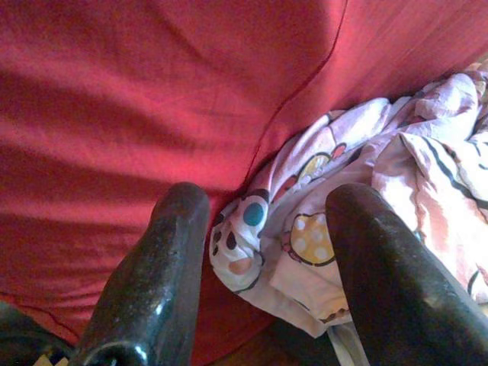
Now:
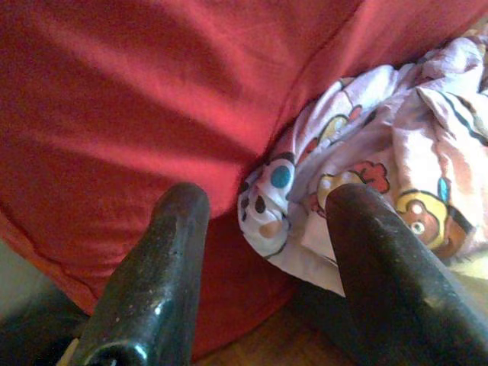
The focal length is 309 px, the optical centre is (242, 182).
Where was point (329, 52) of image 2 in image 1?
[303, 99]
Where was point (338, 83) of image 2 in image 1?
[325, 117]
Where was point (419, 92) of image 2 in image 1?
[402, 137]
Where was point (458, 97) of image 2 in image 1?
[443, 146]
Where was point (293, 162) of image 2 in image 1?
[268, 200]
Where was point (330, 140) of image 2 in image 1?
[311, 177]
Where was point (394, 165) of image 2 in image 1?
hidden
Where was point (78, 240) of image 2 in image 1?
[27, 278]
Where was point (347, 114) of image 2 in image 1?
[329, 152]
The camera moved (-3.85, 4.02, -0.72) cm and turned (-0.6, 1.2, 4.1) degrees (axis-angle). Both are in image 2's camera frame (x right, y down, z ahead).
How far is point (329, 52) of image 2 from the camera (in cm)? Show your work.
Match in image 1: (303, 99)
Lens distortion: small
With the camera's turn undone = (303, 99) rotated by (0.6, -1.2, -4.1) degrees = (290, 92)
Disparity in y = 92 - 52 = 40 px
Pixels from centre = 92 - 182 = -90 px
Depth = (focal length × move down - pixels from centre × move ahead) / disparity = (309 × 4.02 - (-90) × (-0.72)) / 40 = (1242.18 - 64.8) / 40 = 1177.38 / 40 = 29.4 cm
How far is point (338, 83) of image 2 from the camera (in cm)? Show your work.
Match in image 1: (325, 117)
Lens distortion: small
With the camera's turn undone = (325, 117) rotated by (0.6, -1.2, -4.1) degrees = (313, 108)
Disparity in x = 313 - 338 = -25 px
Pixels from centre = 313 - 242 = 71 px
Depth = (focal length × move right - pixels from centre × move ahead) / disparity = (309 × (-3.85) - 71 × (-0.72)) / (-25) = (-1189.65 - (-51.12)) / (-25) = -1138.53 / (-25) = 45.5 cm
